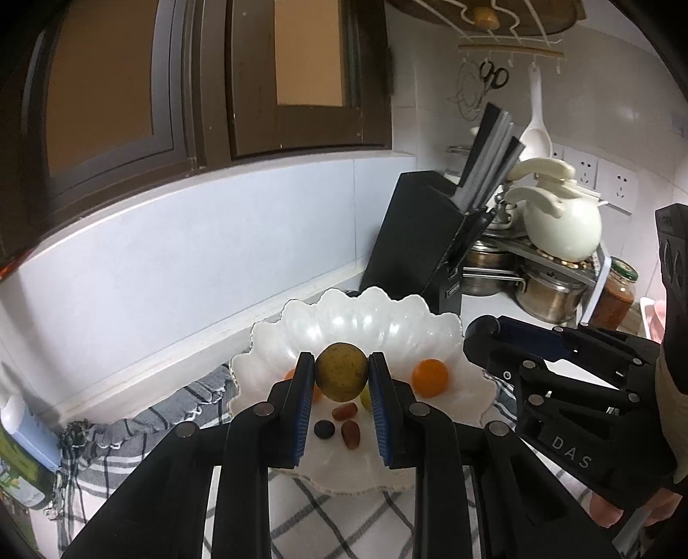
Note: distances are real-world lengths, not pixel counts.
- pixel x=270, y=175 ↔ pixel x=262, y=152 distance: 7.6 centimeters
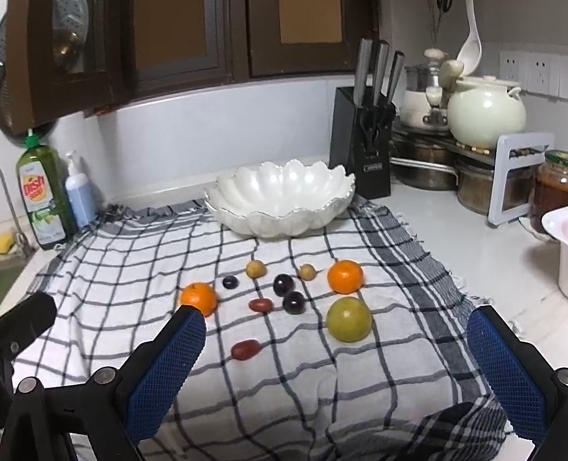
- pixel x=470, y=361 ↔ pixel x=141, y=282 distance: 45.3 centimeters
